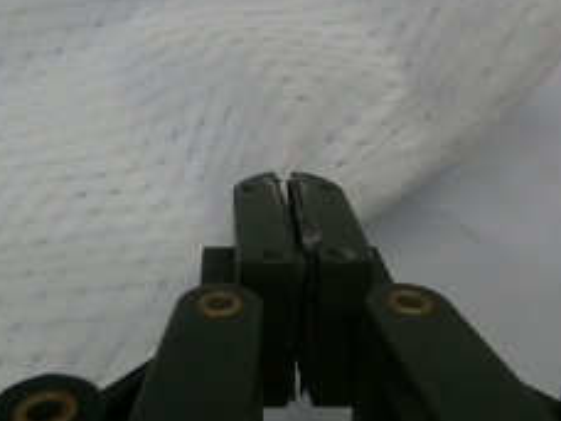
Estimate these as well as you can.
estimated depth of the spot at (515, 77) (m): 0.11
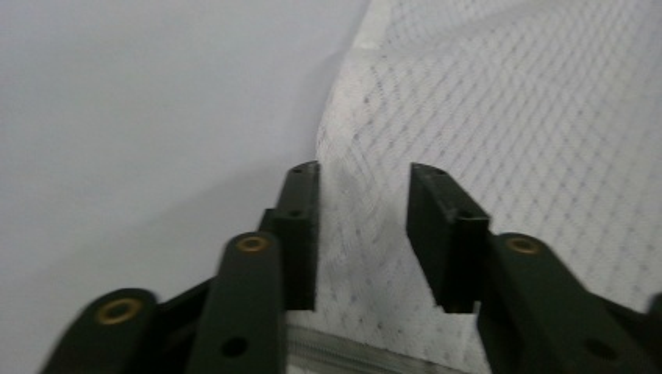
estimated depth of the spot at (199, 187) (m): 0.12
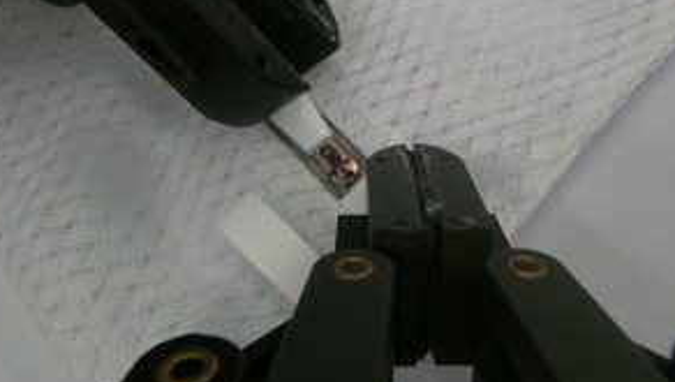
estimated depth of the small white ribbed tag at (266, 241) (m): 0.09
